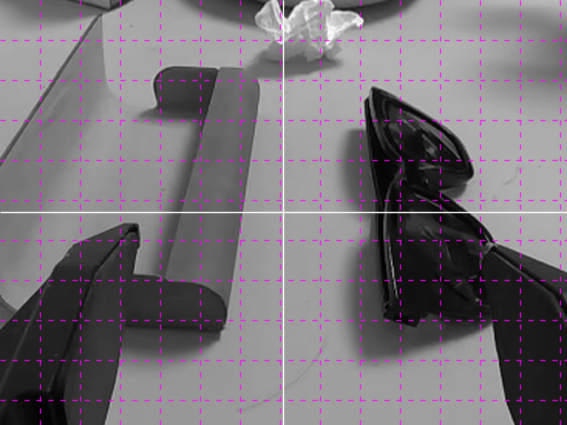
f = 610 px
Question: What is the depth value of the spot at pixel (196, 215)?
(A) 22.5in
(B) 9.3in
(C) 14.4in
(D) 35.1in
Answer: B

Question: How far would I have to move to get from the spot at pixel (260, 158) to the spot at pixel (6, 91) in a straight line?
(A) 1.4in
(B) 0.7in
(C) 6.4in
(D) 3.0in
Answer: C

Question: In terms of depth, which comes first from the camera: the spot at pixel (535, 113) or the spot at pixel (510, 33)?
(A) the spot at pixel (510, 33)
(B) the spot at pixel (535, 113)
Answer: B

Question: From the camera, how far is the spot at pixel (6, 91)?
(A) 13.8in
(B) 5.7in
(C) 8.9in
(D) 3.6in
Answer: A

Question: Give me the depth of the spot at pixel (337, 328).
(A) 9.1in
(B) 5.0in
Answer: A

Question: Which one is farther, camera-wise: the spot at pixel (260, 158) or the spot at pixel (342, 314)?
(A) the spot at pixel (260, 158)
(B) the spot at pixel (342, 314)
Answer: A

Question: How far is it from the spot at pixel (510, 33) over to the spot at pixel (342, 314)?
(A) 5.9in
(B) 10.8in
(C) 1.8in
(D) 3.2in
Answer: B

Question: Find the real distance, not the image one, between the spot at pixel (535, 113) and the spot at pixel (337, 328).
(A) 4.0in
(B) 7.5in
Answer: B

